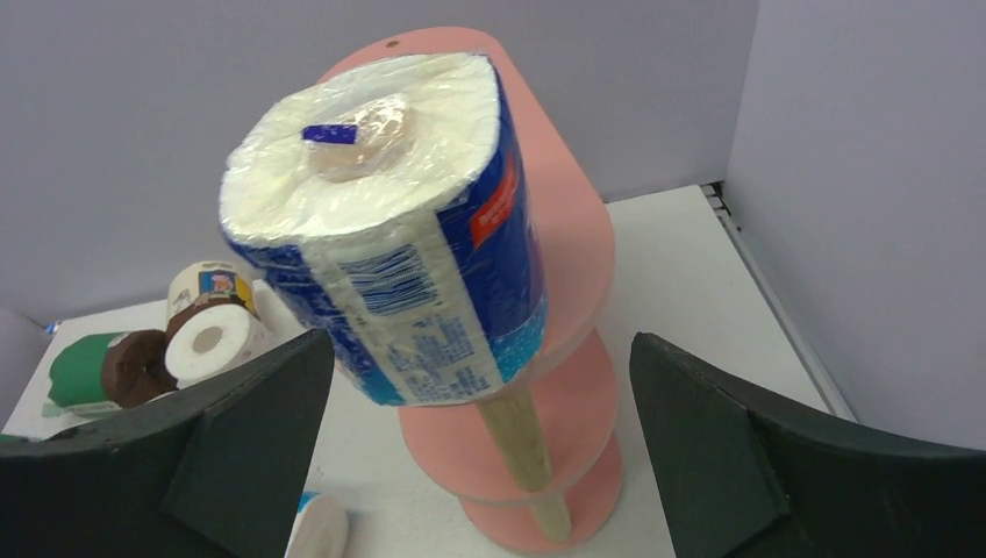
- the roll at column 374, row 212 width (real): 8.9 cm.
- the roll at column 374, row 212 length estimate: 13.0 cm.
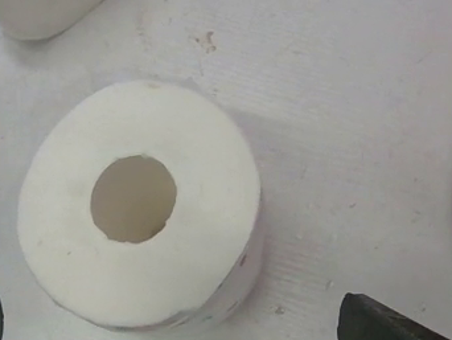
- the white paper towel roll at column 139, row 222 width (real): 10.6 cm.
